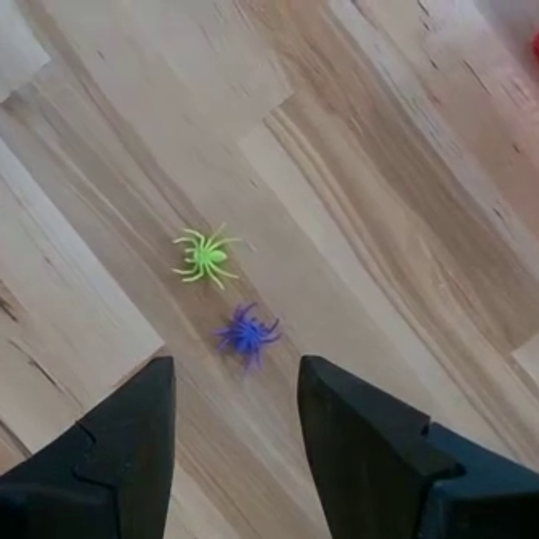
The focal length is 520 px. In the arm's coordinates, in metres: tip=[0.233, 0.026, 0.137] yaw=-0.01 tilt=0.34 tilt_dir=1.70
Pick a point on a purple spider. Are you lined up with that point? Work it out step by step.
Purple spider: pixel (247, 334)
Spot straight below the gripper: (231, 319)
Gap right in the picture ≈ 0.008 m
Gap up in the picture ≈ -0.008 m
Picture right, in the arm's axes = (cos(yaw), sin(yaw)) = (cos(-0.01), sin(-0.01)) = (1.000, -0.010)
Picture up, in the arm's axes = (-sin(yaw), cos(yaw)) = (0.010, 1.000)
Move = gap right · picture right + gap up · picture up = 0.008 · (1.000, -0.010) + (-0.008) · (0.010, 1.000) = (0.008, -0.008) m
Target = tip + move = (0.233, 0.026) + (0.008, -0.008) = (0.241, 0.018) m
Length of the move = √(0.008² + (-0.008)²) = 0.011 m
Lined up (within 0.02 m)? 0.011 < 0.02, so yes
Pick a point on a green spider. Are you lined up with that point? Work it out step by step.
Green spider: pixel (206, 255)
Spot straight below the gripper: (231, 319)
Gap right in the picture ≈ -0.012 m
Gap up in the picture ≈ 0.031 m
Picture right, in the arm's axes = (cos(yaw), sin(yaw)) = (cos(-0.01), sin(-0.01)) = (1.000, -0.010)
Picture up, in the arm's axes = (-sin(yaw), cos(yaw)) = (0.010, 1.000)
Move = gap right · picture right + gap up · picture up = -0.012 · (1.000, -0.010) + 0.031 · (0.010, 1.000) = (-0.012, 0.031) m
Target = tip + move = (0.233, 0.026) + (-0.012, 0.031) = (0.221, 0.057) m
Length of the move = √((-0.012)² + 0.031²) = 0.033 m
Lined up (within 0.02 m)? 0.033 ≥ 0.02, so no
